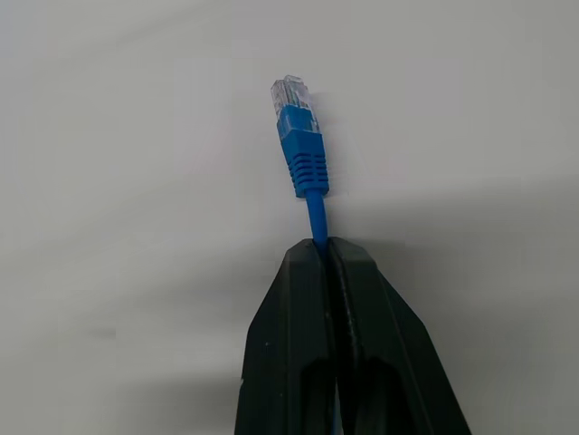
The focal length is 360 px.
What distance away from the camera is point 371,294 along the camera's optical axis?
0.227 ft

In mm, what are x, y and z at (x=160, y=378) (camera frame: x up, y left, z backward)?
(-45, 35, -101)

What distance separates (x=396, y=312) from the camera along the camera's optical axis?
6.8cm

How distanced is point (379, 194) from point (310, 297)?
0.167 ft

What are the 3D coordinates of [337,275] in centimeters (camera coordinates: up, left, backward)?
(-1.2, -1.1, -7.6)

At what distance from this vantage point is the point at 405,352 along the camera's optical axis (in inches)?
2.42

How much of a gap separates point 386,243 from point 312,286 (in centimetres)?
4.1

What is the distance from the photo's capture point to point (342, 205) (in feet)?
0.353

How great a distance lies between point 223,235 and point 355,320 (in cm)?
5.8

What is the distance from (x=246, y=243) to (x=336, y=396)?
0.054 m

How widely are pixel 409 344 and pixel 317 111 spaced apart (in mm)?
79

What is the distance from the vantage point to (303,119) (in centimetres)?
10.0

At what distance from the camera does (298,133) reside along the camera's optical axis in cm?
9.7

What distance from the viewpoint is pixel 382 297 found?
0.069 meters

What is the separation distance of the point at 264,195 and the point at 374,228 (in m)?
0.035

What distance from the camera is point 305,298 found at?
0.068m

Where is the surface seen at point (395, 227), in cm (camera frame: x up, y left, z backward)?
(-0.3, -3.3, -10.4)

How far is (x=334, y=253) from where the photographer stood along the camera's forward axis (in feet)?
0.270
